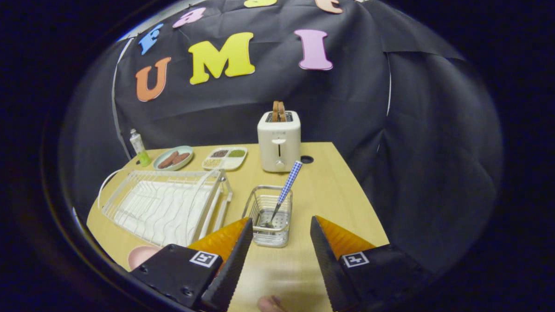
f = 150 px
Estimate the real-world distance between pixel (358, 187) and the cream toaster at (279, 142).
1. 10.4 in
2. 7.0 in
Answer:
1
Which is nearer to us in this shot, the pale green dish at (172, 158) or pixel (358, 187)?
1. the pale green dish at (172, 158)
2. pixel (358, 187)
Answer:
2
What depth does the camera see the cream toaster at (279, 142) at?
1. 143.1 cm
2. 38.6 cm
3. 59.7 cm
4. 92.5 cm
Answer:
2
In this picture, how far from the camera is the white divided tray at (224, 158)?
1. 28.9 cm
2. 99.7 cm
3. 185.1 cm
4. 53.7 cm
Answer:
4
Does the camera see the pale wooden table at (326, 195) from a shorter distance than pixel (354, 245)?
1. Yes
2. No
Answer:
2
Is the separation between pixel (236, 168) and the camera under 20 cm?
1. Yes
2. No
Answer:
2
